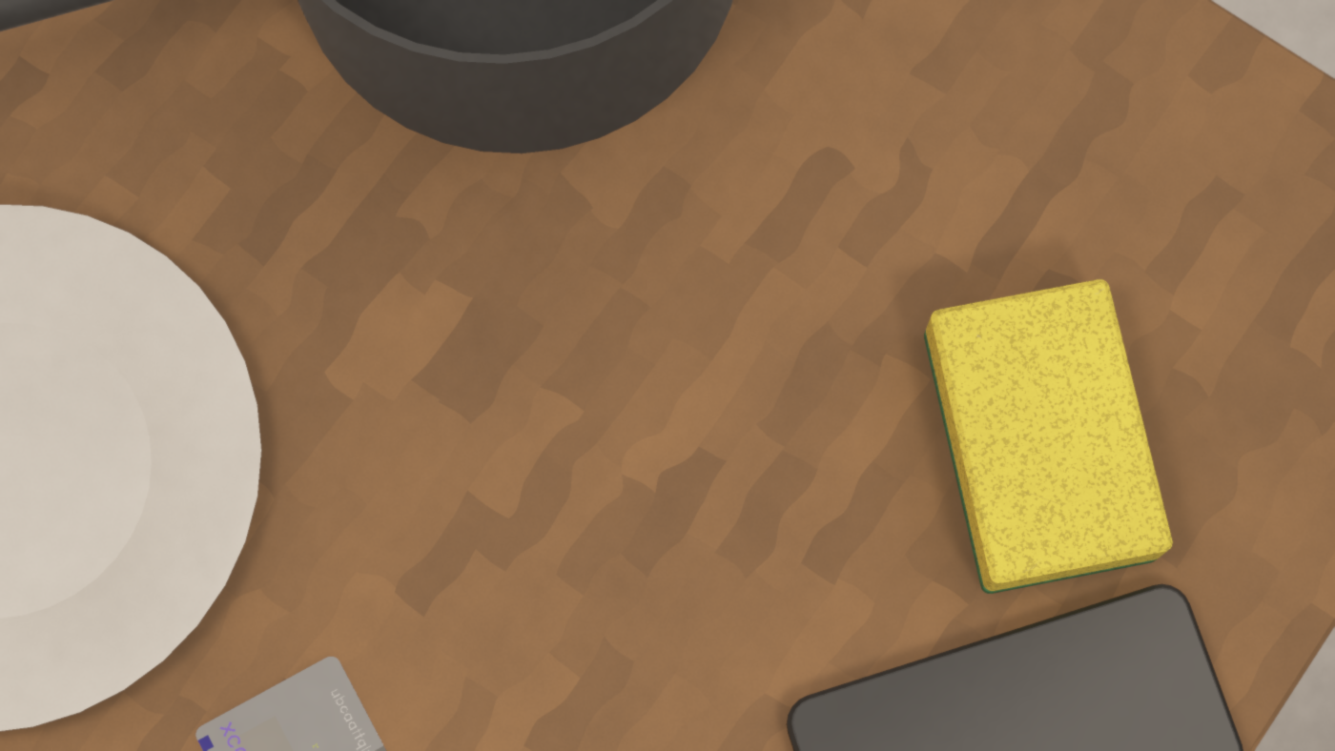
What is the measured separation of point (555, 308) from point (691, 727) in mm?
155

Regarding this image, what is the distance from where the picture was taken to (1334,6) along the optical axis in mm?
1766

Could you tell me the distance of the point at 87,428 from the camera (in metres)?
0.828

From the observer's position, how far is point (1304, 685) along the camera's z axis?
1646 mm

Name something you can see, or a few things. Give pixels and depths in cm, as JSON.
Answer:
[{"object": "sponge", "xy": [1046, 436], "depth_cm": 80.4}]

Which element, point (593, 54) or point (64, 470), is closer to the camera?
point (593, 54)

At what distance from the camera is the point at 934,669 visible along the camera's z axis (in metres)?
0.804

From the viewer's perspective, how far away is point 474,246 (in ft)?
2.783

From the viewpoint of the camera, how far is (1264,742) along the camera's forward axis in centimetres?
163.7

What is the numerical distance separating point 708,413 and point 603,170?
9.7 cm

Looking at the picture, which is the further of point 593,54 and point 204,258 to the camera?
point 204,258

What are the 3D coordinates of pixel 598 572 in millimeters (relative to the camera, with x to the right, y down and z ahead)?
(-24, 68, 820)

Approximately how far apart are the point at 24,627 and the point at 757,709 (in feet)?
0.821

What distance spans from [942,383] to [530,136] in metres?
0.168

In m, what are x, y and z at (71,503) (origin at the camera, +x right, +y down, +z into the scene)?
(-0.205, 0.044, 0.822)

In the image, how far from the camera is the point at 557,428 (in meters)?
0.832

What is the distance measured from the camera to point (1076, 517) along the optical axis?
0.797 metres
